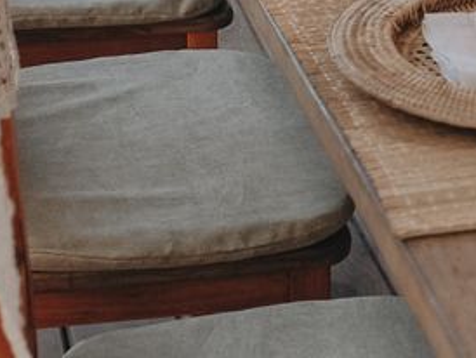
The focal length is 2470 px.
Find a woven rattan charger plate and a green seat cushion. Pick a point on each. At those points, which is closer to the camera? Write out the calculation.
Woven rattan charger plate: pixel (429, 96), depth ≈ 209.3 cm
Green seat cushion: pixel (169, 162), depth ≈ 242.9 cm
Depths: 209.3 < 242.9
Answer: woven rattan charger plate
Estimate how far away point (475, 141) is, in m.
2.070
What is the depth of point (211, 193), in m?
2.387
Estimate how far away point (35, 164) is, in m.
2.407
